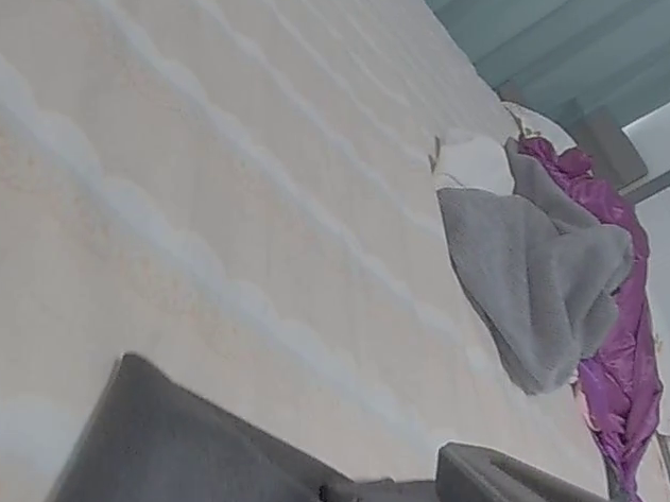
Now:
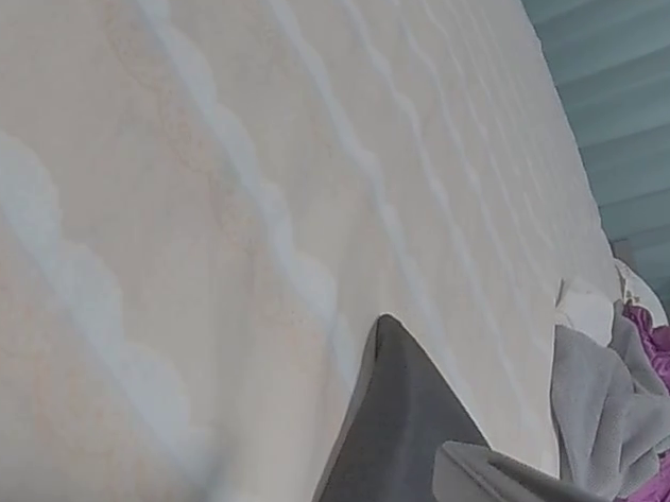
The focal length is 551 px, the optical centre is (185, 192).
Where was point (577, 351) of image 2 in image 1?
[472, 212]
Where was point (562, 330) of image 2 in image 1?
[446, 194]
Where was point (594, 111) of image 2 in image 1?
out of view
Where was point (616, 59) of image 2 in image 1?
out of view
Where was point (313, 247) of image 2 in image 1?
out of view
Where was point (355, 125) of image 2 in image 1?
out of view
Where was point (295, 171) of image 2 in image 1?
out of view
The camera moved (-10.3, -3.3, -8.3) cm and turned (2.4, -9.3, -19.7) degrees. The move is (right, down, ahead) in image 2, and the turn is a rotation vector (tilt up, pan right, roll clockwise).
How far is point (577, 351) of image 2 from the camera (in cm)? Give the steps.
Same point in image 1: (472, 212)
Lens distortion: too large to triangulate
Estimated depth ≈ 41.7 cm
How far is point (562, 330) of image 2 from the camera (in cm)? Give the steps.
Same point in image 1: (446, 194)
Lens distortion: too large to triangulate
Estimated depth ≈ 43.5 cm
